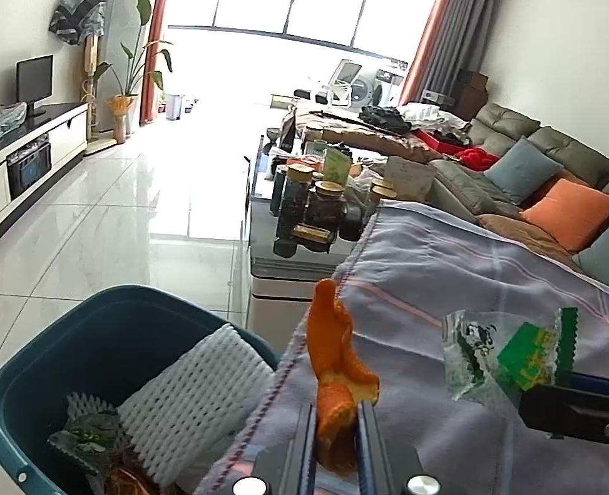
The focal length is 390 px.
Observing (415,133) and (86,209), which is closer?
(86,209)

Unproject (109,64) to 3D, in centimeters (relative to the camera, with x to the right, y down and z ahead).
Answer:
(-153.1, -149.0, 250.1)

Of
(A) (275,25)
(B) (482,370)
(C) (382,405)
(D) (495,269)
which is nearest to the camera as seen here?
(B) (482,370)

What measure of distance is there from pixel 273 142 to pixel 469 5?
2.833 meters

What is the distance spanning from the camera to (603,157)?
5.604ft

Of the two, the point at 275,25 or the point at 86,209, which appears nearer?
the point at 86,209

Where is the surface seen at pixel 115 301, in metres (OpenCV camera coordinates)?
(-0.169, 0.041, 0.311)

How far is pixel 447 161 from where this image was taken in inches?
88.18

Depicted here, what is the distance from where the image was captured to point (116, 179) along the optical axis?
2201mm

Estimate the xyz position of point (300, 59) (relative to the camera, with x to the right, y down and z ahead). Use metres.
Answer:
(-0.099, -2.357, 4.391)

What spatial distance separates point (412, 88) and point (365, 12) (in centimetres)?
164.0

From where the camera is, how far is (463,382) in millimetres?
138

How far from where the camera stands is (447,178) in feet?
6.820

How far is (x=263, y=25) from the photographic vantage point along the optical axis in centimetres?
421.4

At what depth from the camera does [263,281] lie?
84.1 cm

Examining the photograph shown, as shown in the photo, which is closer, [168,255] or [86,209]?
[168,255]

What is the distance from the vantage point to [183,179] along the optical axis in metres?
2.332

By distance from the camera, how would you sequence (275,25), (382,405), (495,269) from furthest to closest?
(275,25), (495,269), (382,405)

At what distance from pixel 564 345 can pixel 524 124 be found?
9.192ft

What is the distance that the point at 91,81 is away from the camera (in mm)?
2457

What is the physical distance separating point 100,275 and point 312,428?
5.007 ft

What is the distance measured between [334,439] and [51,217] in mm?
2089

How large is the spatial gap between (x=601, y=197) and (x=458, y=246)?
172.0cm
